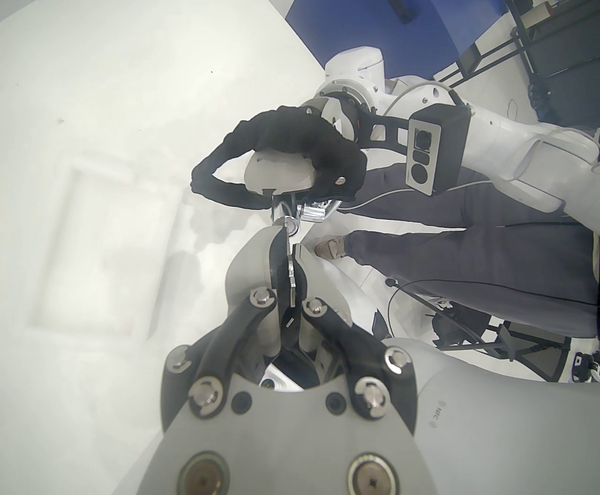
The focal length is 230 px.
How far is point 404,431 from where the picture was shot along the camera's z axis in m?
0.05

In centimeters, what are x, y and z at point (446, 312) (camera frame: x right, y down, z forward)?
(97.5, 41.1, 137.0)

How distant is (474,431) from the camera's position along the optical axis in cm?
25.8

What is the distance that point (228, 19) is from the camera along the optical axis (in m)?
0.41

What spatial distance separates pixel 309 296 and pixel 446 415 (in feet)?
1.17

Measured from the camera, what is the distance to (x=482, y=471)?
223mm

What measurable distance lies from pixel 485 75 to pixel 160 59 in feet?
11.48

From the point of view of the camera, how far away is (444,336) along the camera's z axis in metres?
1.50

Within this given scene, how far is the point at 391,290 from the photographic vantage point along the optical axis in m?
1.54

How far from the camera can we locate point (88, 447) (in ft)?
1.00

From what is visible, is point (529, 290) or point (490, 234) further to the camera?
point (490, 234)

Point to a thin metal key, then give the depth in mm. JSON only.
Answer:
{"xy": [291, 279], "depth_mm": 116}

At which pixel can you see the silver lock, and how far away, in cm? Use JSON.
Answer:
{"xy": [313, 212], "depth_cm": 16.3}

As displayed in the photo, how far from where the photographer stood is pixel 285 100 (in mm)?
465

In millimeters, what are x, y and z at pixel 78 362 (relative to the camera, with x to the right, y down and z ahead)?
(-314, 170, 308)

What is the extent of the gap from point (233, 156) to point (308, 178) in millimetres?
82

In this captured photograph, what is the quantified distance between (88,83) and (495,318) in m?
2.06

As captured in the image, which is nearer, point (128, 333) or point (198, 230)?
point (128, 333)

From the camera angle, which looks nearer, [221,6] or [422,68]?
[221,6]
